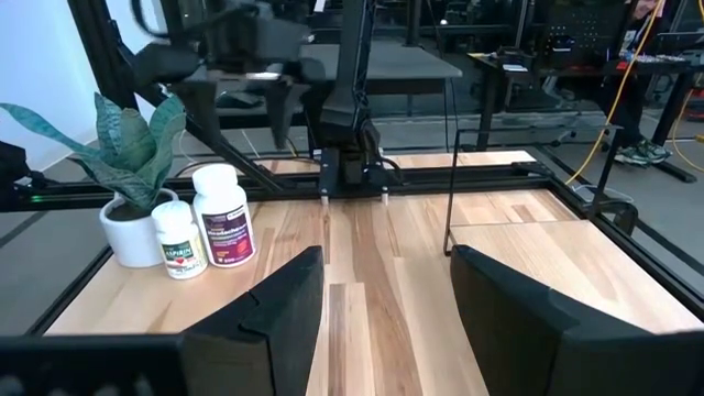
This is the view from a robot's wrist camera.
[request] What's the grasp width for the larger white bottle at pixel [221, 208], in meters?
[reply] 0.06 meters
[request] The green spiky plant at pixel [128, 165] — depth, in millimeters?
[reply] 439 millimeters
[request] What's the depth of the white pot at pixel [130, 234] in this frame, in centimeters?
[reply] 46 centimeters
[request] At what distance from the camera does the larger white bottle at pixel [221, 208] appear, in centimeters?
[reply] 44 centimeters
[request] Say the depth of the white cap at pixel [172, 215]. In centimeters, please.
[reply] 43 centimeters
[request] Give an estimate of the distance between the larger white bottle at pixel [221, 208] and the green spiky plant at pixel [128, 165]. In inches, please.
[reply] 5 inches
